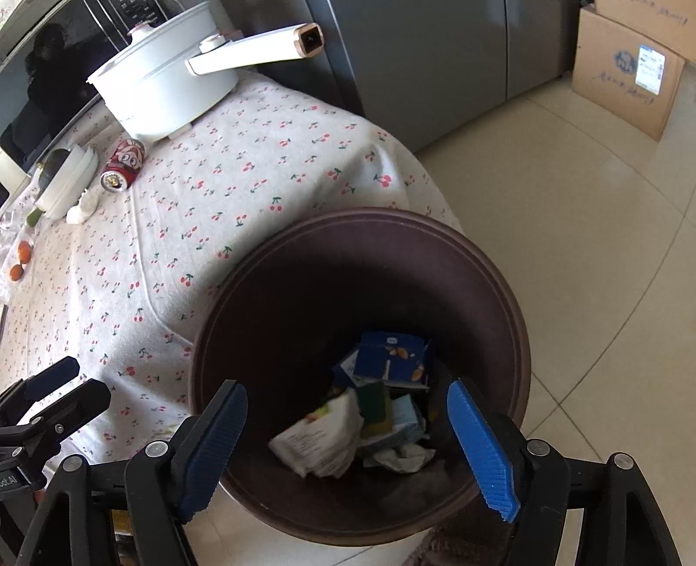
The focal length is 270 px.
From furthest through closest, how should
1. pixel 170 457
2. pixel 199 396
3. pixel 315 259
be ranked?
pixel 315 259
pixel 199 396
pixel 170 457

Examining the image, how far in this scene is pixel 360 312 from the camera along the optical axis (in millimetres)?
373

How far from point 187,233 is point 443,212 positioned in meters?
0.284

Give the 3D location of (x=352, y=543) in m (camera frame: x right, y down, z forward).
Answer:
(0.003, 0.157, 0.139)

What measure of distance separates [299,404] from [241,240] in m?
0.215

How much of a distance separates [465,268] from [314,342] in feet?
0.670

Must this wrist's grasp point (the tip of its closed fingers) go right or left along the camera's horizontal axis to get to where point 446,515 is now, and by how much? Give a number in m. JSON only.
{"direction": "right", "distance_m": 0.059}

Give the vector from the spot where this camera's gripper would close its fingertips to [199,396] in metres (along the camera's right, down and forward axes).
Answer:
(-0.116, 0.047, 0.076)

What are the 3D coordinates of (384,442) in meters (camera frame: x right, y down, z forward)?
(0.043, 0.179, 0.320)

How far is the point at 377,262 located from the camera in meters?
0.305

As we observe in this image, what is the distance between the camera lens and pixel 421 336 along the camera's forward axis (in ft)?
1.241

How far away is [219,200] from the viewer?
0.844ft

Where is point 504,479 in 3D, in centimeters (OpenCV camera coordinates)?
(4.1, 5.0, 6.0)

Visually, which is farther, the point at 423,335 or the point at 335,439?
the point at 423,335

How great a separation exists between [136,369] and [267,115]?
0.316 m

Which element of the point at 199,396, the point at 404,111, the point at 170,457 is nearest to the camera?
the point at 170,457

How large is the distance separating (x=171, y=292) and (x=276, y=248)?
99 mm

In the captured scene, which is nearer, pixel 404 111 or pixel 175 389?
pixel 175 389

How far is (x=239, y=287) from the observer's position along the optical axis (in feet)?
0.806

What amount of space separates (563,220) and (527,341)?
14.54 inches

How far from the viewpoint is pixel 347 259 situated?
29.9cm

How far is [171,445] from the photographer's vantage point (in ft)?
0.222

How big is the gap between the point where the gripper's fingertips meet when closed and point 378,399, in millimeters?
227

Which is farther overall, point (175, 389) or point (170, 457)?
point (175, 389)

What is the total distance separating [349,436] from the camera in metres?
0.285

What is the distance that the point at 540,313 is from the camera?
1.200ft

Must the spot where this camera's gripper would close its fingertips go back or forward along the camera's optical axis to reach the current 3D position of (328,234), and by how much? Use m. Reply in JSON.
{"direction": "forward", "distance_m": 0.135}
